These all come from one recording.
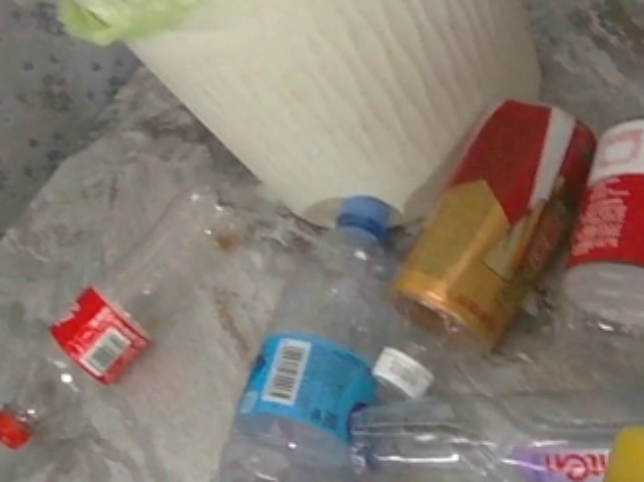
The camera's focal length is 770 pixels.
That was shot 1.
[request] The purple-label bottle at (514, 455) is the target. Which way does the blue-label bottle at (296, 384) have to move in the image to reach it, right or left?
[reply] right
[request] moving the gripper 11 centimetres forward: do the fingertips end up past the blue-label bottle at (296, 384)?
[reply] no
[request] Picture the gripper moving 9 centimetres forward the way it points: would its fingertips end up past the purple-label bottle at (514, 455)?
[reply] no
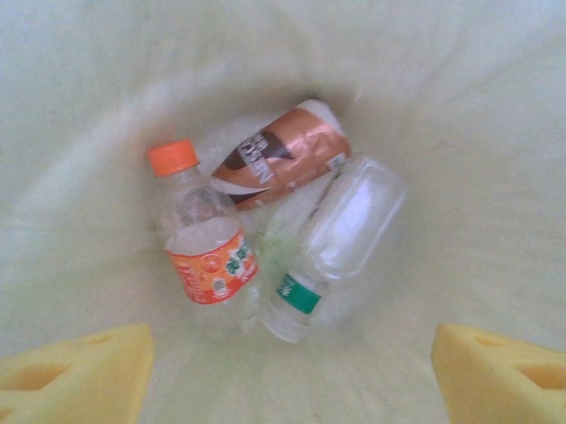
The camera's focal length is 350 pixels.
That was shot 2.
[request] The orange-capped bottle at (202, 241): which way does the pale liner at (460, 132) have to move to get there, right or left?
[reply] left
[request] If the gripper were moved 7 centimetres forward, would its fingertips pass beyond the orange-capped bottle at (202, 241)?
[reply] no
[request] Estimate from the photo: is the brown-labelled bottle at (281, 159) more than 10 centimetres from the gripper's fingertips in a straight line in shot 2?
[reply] yes
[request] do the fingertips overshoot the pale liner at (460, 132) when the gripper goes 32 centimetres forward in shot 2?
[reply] yes
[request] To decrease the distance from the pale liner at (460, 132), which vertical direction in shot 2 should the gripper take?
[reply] up
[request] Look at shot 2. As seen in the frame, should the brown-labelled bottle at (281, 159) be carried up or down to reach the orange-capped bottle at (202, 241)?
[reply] down
